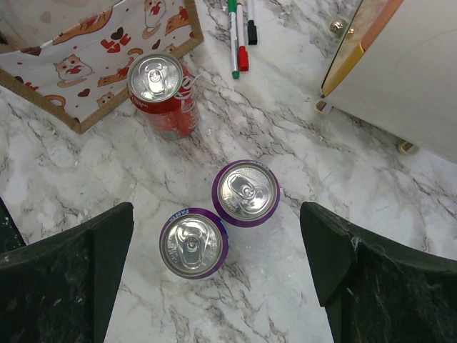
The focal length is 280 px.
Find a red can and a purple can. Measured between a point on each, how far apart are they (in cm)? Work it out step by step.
Red can: pixel (159, 81), depth ≈ 27.0 cm
Purple can: pixel (245, 194), depth ≈ 25.5 cm
Difference in the image plane ≈ 13.5 cm
Depth difference = 27.0 - 25.5 = 1.5 cm
Straight-line distance = √(difference in the image plane² + depth difference²) = √(13.5² + 1.5²) = 13.6 cm
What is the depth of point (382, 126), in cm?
30.3
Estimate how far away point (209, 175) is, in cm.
37.1
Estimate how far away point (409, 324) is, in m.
0.07
